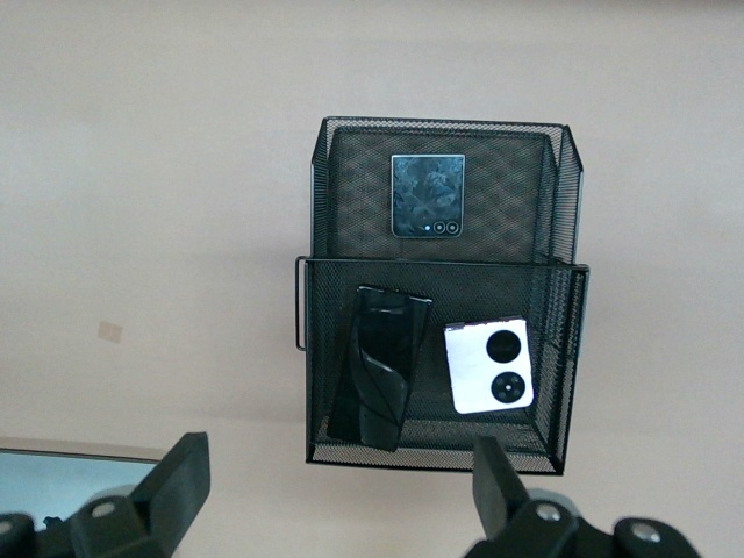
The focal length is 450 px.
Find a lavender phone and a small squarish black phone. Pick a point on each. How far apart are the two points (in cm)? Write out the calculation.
Lavender phone: pixel (489, 366), depth ≈ 41.6 cm
Small squarish black phone: pixel (429, 195), depth ≈ 48.6 cm
Gap in the image plane ≈ 17.8 cm
Depth gap = 48.6 − 41.6 = 7.0 cm
Straight-line distance = √(gap in the image plane² + depth gap²) = √(17.8² + 7.0²) = 19.1 cm
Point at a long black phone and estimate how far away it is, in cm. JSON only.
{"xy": [379, 366], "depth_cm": 42.5}
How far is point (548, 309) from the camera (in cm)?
47.6
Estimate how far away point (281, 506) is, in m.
0.610
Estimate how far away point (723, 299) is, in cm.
54.0
